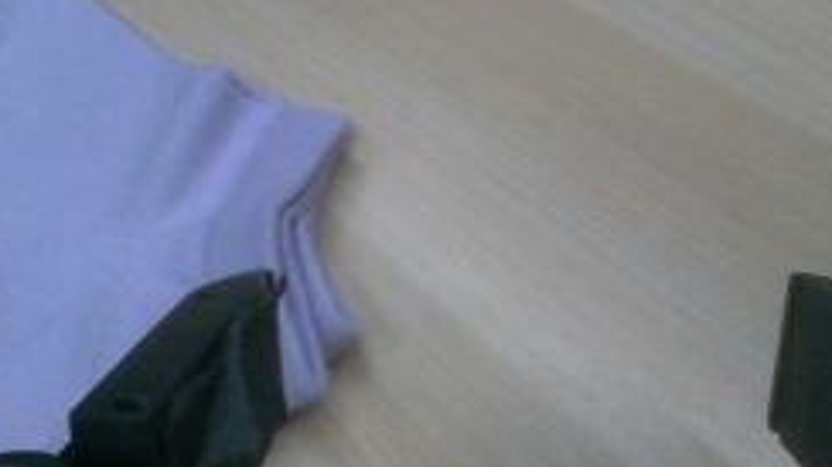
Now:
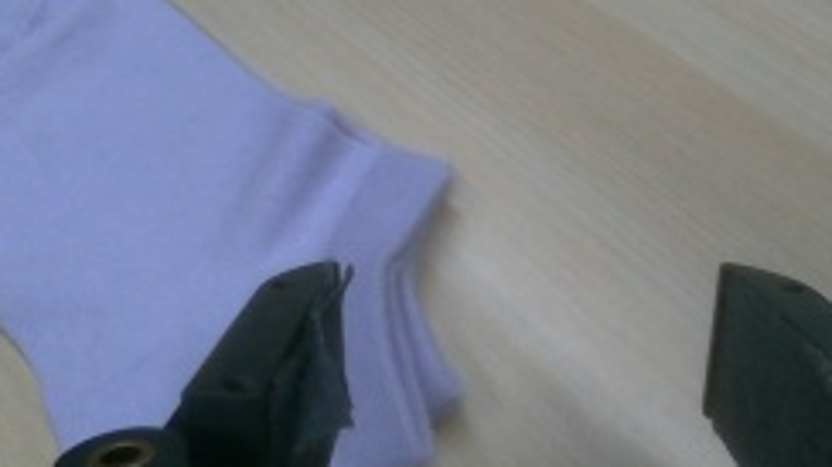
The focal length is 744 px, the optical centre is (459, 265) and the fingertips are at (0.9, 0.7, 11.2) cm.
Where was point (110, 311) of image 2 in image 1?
[16, 280]
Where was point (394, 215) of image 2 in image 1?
[289, 165]
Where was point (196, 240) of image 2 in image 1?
[99, 205]
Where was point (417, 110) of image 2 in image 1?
[317, 69]
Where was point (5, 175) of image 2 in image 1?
out of view
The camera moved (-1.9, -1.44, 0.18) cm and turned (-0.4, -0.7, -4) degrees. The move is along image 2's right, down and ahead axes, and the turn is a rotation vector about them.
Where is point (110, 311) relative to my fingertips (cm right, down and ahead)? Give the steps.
Match in image 1: (16, 280)
Lens distortion: small
Corrected for the turn = (16, 280) rotated by (0.4, 0.7, 4) degrees = (28, 244)
Disparity in x = 28 - 110 = -82 px
Pixels from centre = 28 - 459 = -431 px
Depth = (focal length * move right - pixels from centre * move ahead) / disparity = (744 * (-1.9) - (-431) * 0.18) / (-82) = (-1413.6 - (-77.58)) / (-82) = -1336.02 / (-82) = 16.3 cm
Right of the camera = (x - centre x) * depth / focal length = (110 - 459) * 16.3 / 744 = -7.6 cm
Down from the camera = (y - centre y) * depth / focal length = (311 - 265) * 16.3 / 744 = 1.0 cm
From the fingertips = (right, down, depth) - fingertips = (-7.6, 1.0, 16.3) - (0.9, 0.7, 11.2) = (-8.5, 0.3, 5.1) cm
Between the fingers? no
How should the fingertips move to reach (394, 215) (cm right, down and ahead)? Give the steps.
Match in image 1: (289, 165)
Lens distortion: small
Corrected for the turn = (289, 165) rotated by (0.4, 0.7, 4) degrees = (306, 149)
Disparity in x = 306 - 394 = -88 px
Pixels from centre = 306 - 459 = -153 px
Depth = (focal length * move right - pixels from centre * move ahead) / disparity = (744 * (-1.9) - (-153) * 0.18) / (-88) = (-1413.6 - (-27.54)) / (-88) = -1386.06 / (-88) = 15.8 cm
Right of the camera = (x - centre x) * depth / focal length = (394 - 459) * 15.8 / 744 = -1.4 cm
Down from the camera = (y - centre y) * depth / focal length = (215 - 265) * 15.8 / 744 = -1.1 cm
From the fingertips = (right, down, depth) - fingertips = (-1.4, -1.1, 15.8) - (0.9, 0.7, 11.2) = (-2.3, -1.8, 4.6) cm
Between the fingers? no
